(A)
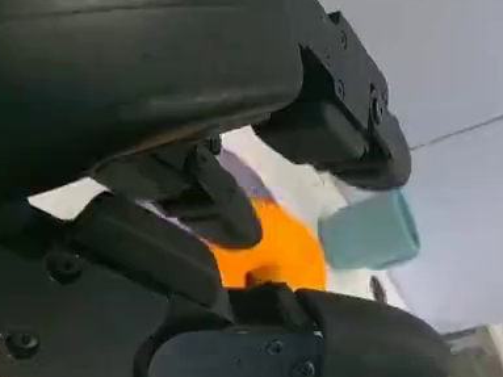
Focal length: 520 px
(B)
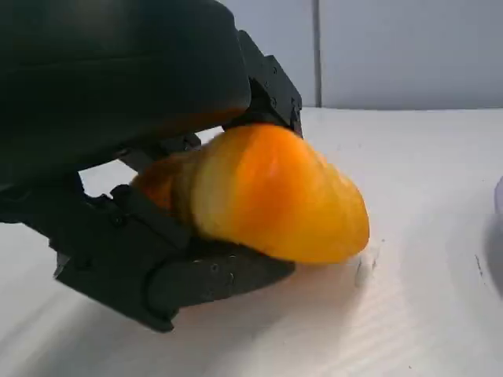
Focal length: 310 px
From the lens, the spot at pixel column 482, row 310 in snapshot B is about 13 cm away.
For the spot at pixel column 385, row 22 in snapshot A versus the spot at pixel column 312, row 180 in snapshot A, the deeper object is the spot at pixel column 312, row 180 in snapshot A.
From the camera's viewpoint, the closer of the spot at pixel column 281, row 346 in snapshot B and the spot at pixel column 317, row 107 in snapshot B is the spot at pixel column 281, row 346 in snapshot B.
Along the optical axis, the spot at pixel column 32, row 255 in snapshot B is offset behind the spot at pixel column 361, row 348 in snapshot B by 8 cm.
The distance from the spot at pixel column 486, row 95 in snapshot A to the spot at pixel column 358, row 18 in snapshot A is 17 cm.
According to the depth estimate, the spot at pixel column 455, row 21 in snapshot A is 53 cm from the camera.
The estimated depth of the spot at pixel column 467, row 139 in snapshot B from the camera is 30 cm.
